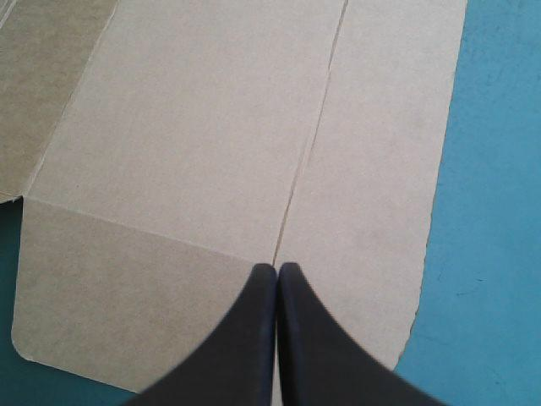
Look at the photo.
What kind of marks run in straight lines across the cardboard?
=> Fold creases
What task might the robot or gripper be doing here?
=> Possibly folding a cardboard box
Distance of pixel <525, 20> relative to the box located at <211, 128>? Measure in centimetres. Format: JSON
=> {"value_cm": 28.6}
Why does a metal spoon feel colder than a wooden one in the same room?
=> Metal conducts heat away from your hand faster than wood does.
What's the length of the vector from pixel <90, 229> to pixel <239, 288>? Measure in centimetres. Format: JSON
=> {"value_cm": 11.3}
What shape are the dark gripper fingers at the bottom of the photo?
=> They look like a dark wedge that narrows towards the top, with a thin gap down the middle.
